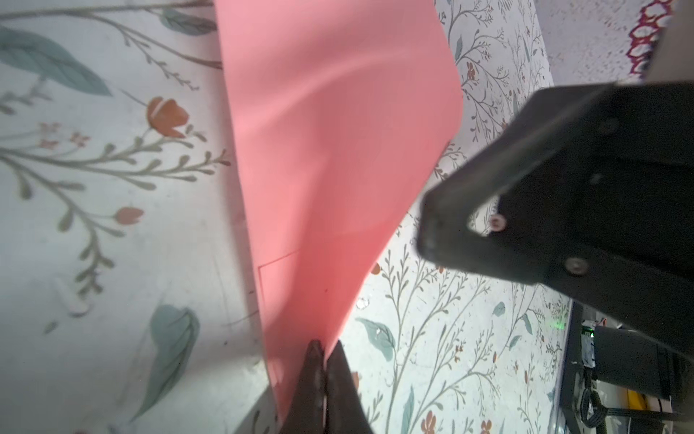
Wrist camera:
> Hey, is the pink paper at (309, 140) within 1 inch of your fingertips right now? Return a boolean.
False
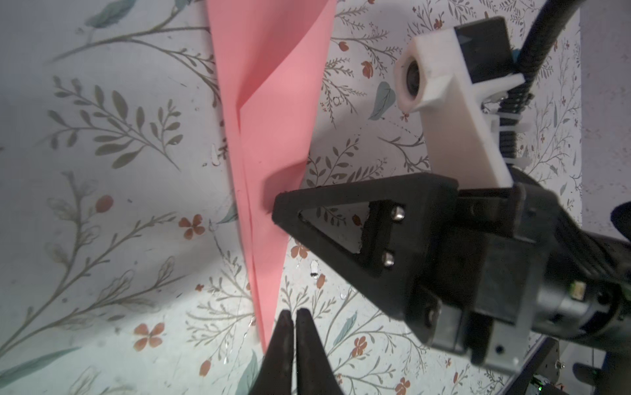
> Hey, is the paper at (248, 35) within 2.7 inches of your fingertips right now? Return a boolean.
False
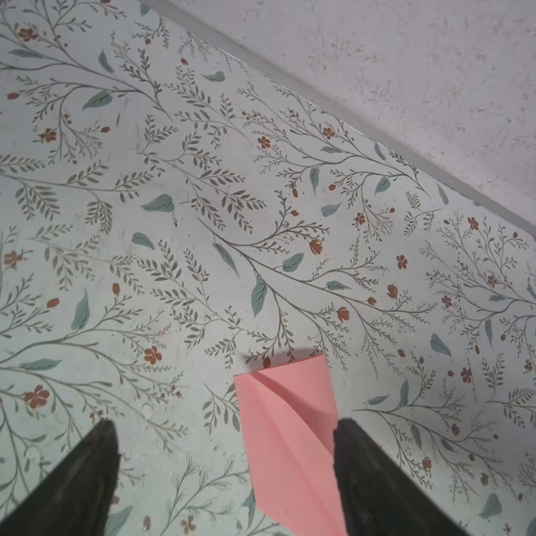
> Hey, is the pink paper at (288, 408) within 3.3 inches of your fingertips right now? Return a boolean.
False
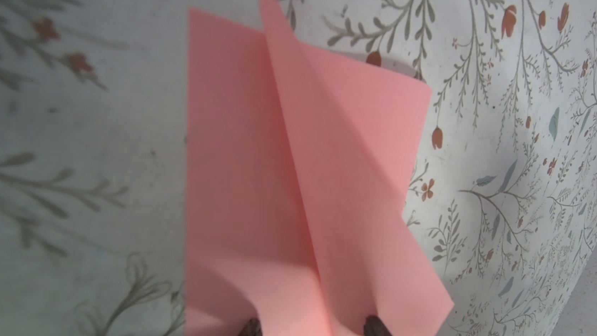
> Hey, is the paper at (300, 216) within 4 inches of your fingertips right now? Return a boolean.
True
